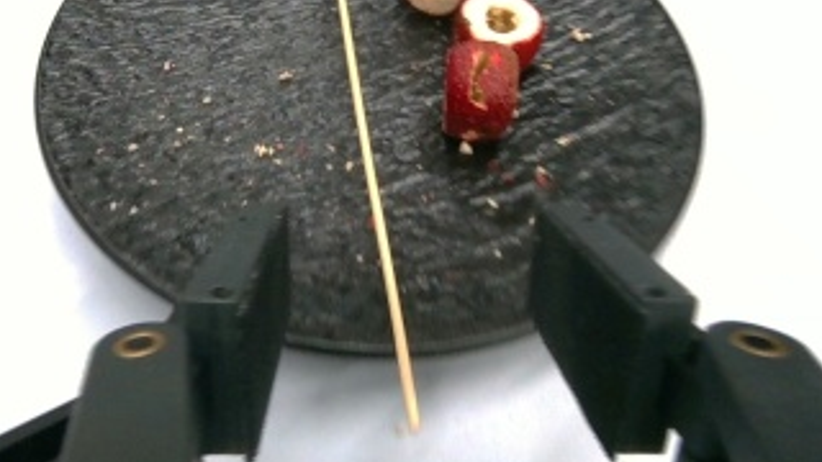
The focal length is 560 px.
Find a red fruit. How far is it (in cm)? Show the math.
Location: (481, 62)
Edges: (478, 140), (484, 43)
Apparent size = sqrt((484 - 478)^2 + (140 - 43)^2) = 97 px
True size: about 2.9 cm
Distance from the camera = focal length * true size / apparent size = 560 * 2.9 / 97 = 16.7 cm
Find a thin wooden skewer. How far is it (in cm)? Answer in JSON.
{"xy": [350, 44], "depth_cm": 19.5}
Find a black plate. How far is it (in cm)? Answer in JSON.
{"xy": [199, 14], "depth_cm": 19.8}
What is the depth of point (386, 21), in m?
0.206
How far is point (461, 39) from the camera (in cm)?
18.9
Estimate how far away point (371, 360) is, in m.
0.150
